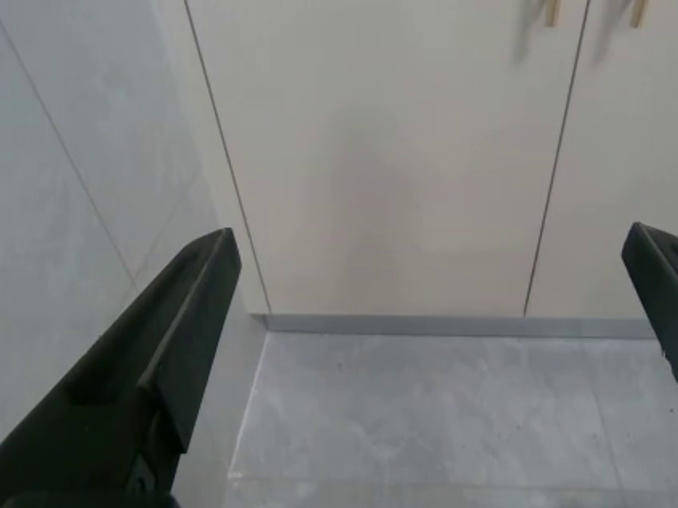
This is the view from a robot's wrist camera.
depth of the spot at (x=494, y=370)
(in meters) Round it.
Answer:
Approximately 0.87 m.
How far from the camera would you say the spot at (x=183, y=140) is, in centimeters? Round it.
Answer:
It's 63 cm away.
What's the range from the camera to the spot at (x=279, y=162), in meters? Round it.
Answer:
Maybe 0.67 m.
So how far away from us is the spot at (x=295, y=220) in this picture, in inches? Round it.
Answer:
Roughly 29 in from the viewpoint.
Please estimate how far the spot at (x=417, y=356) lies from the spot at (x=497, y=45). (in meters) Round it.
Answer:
Estimated: 0.54 m.
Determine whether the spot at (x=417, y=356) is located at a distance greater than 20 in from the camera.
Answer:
yep
